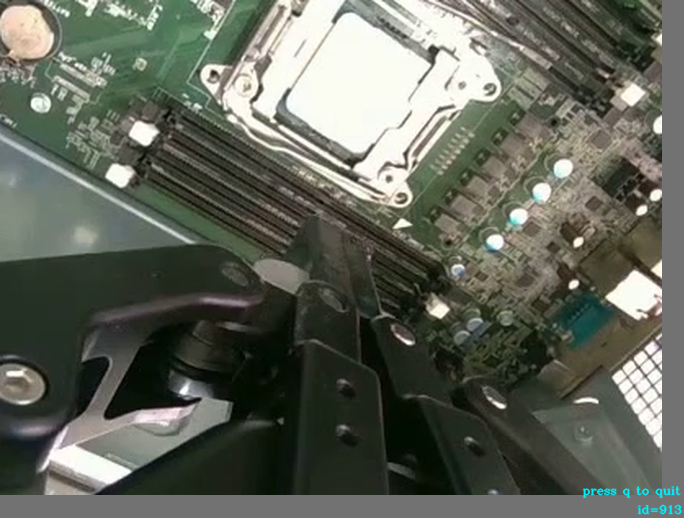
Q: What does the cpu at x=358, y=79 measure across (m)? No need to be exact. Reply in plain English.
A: The cpu at x=358, y=79 measures 0.04 m across.
